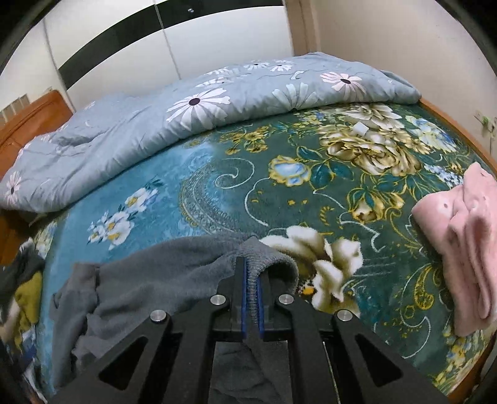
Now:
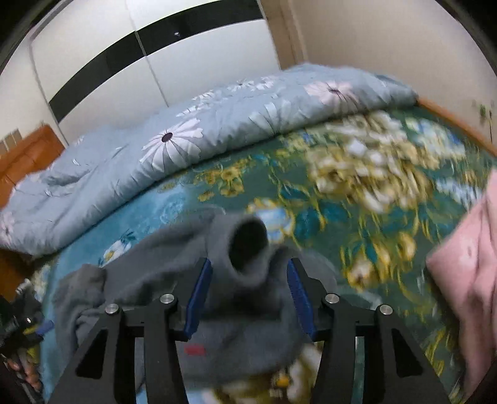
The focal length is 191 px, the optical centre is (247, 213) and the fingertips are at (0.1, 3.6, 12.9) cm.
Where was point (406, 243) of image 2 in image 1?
[396, 197]
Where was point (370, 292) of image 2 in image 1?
[370, 225]
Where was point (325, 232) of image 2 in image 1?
[334, 182]
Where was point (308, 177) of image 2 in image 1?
[321, 144]
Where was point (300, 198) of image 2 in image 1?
[314, 157]
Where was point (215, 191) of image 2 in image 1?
[240, 148]
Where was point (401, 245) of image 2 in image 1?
[392, 198]
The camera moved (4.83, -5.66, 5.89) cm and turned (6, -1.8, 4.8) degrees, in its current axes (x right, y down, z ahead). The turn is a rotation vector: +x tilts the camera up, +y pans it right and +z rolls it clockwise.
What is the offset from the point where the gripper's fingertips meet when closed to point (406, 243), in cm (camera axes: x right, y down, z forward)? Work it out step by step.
In image 1: (396, 197)
Lens distortion: too large to triangulate
Depth ≈ 16.8 cm
Right of the camera ≈ 19.1 cm
Down from the camera ≈ 3.6 cm
From the fingertips = (right, down, depth) − fingertips = (19.1, 3.6, 16.8) − (0.1, 3.6, 12.9) = (19.0, 0.0, 3.9) cm
Between the fingers? no
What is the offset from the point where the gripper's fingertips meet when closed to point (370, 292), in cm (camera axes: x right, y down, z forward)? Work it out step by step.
In image 1: (370, 225)
Lens distortion: too large to triangulate
Depth ≈ 15.3 cm
Right of the camera ≈ 12.6 cm
Down from the camera ≈ 8.0 cm
From the fingertips = (right, down, depth) − fingertips = (12.6, 8.0, 15.3) − (0.1, 3.6, 12.9) = (12.5, 4.4, 2.4) cm
Between the fingers? no
